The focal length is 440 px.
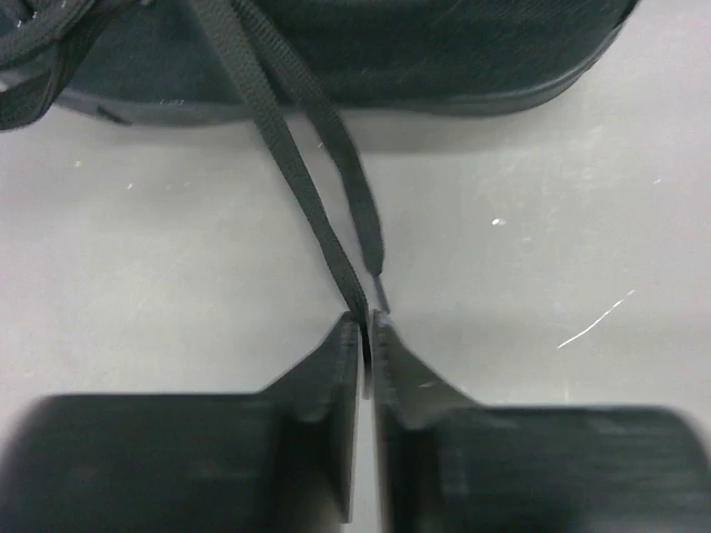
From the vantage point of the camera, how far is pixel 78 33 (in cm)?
10.0

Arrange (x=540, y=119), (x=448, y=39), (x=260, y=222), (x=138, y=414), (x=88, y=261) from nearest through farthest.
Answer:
(x=138, y=414), (x=448, y=39), (x=540, y=119), (x=260, y=222), (x=88, y=261)

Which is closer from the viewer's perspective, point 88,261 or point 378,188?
point 378,188

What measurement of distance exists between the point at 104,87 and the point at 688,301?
0.214m

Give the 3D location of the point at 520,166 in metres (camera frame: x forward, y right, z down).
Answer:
(0.153, 0.056, -0.036)

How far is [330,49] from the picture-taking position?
4.57 inches

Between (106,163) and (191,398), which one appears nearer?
(191,398)

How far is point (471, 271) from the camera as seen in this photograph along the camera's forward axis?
0.163 meters

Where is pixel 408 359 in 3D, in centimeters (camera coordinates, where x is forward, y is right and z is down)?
(10.0, 1.1, 2.1)

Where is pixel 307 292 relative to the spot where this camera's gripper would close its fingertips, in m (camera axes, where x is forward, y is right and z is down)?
(0.029, -0.023, -0.009)

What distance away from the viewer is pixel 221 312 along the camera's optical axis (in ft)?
0.619

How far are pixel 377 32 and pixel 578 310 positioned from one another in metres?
0.116

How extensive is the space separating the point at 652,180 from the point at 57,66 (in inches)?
6.94

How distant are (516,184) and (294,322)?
0.102 m

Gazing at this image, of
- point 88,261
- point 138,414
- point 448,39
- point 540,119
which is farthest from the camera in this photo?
point 88,261

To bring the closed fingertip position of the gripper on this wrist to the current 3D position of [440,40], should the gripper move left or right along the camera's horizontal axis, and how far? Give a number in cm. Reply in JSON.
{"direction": "right", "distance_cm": 1.9}

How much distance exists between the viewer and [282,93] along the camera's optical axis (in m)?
0.132

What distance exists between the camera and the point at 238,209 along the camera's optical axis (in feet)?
0.586

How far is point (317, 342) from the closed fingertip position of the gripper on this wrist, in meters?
0.039

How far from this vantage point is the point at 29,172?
19.8cm

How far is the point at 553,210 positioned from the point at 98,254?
19.4 cm

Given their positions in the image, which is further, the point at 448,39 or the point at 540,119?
the point at 540,119

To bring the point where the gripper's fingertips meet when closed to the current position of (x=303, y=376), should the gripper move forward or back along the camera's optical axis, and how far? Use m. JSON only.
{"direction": "back", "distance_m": 0.061}

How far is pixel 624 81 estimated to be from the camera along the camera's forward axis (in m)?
0.141

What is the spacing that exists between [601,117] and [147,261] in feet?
0.619

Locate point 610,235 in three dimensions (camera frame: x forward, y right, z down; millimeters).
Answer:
(150, 87, -11)

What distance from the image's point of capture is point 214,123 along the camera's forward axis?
0.561ft
